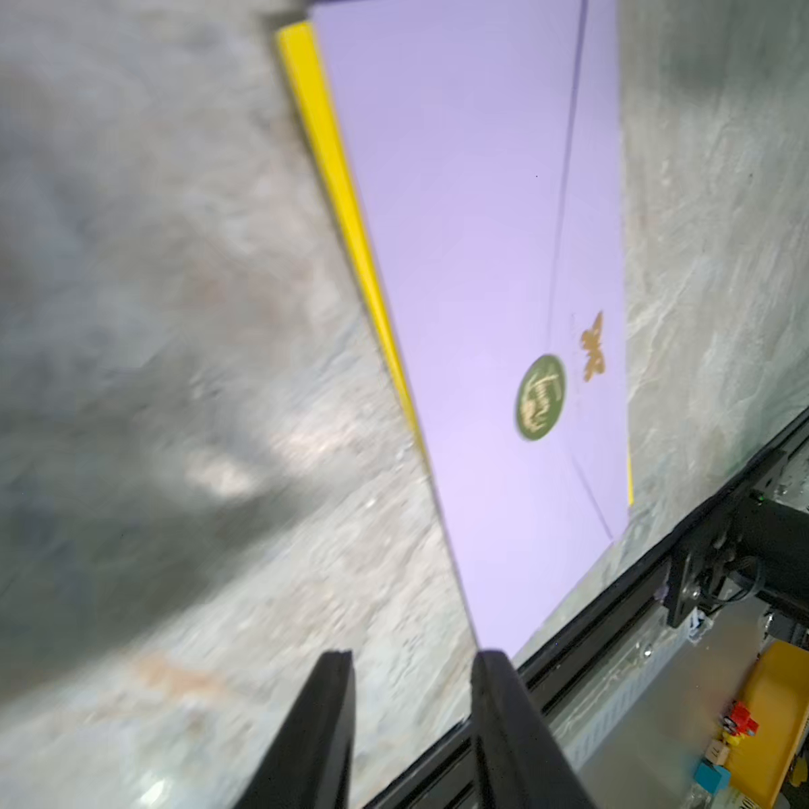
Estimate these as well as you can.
The lilac envelope at pixel column 472, row 91 has a depth from the camera of 11.8 centimetres.
The left/right displacement of the lilac envelope at pixel column 472, row 91 relative to the tool tip is 1.6 centimetres right.
The up/down move of the end effector in its own frame that lines it up with the lilac envelope at pixel column 472, row 91 is 10.5 centimetres up.
